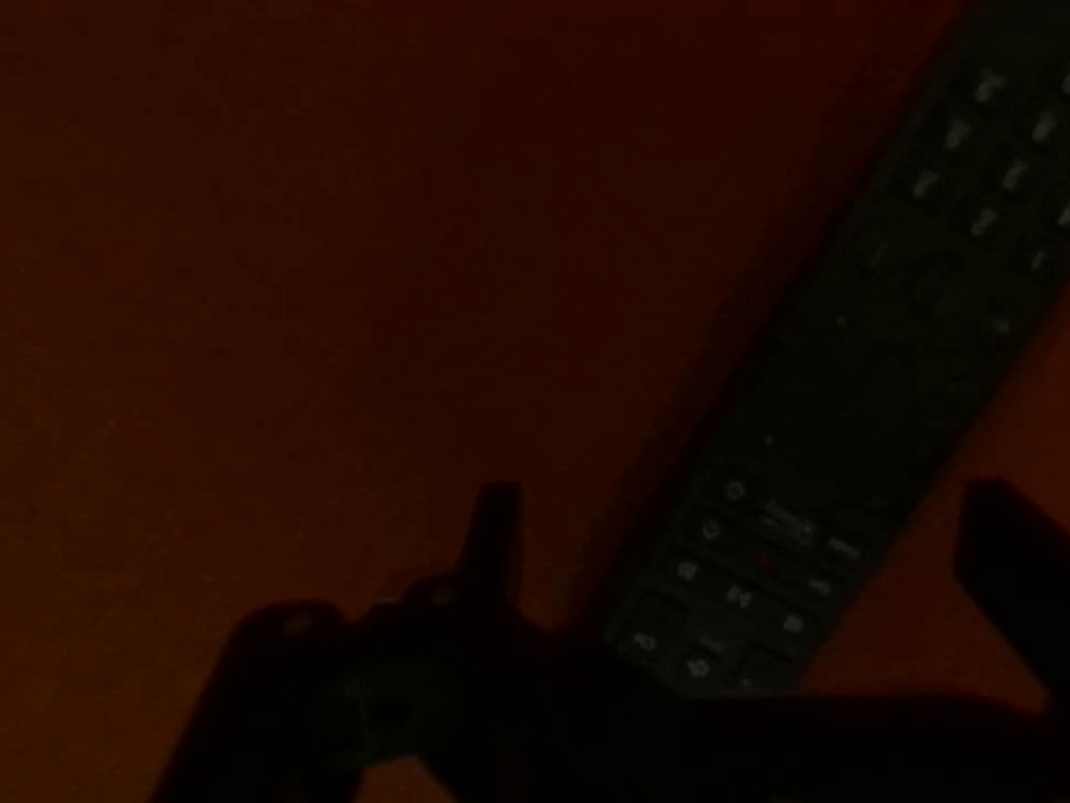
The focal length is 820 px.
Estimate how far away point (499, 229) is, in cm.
17.4
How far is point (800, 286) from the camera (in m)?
0.167
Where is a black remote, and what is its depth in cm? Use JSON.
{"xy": [1063, 76], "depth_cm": 15.4}
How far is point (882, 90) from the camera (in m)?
0.169
